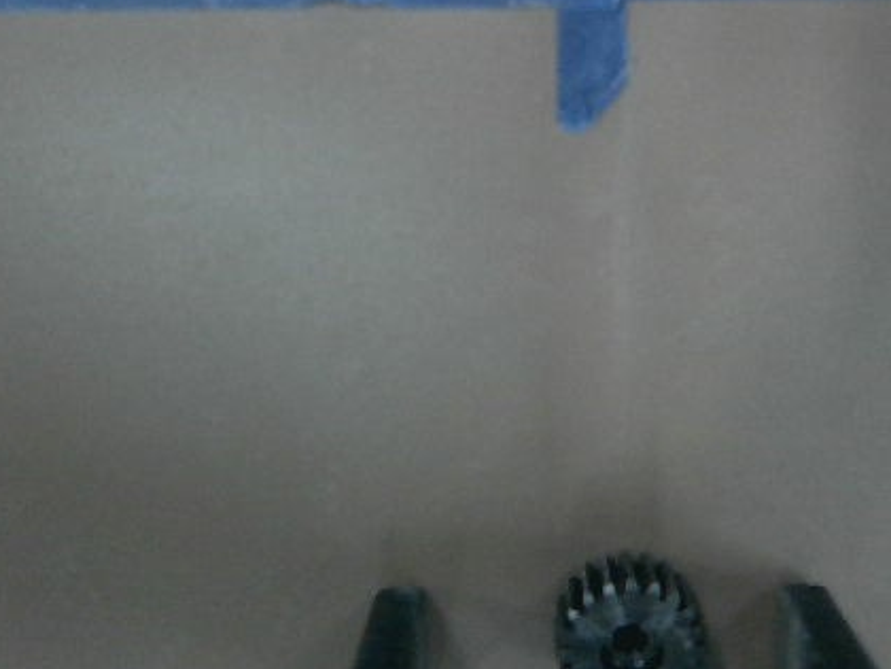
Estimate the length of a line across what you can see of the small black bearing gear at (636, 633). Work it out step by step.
True size ≈ 2.1 cm
Edges: (559, 655), (698, 616)
Apparent size = √((698 - 559)² + (655 - 616)²) = 144 px
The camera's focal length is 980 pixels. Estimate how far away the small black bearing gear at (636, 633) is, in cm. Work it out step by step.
Distance = focal length × true size / apparent size = 980 × 2.1 / 144 = 14.3 cm
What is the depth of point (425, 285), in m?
0.144
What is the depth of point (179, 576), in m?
0.150
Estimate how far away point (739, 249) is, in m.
0.143
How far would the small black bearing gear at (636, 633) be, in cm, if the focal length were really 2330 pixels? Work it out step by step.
Distance = focal length × true size / apparent size = 2330 × 2.1 / 144 = 34.0 cm
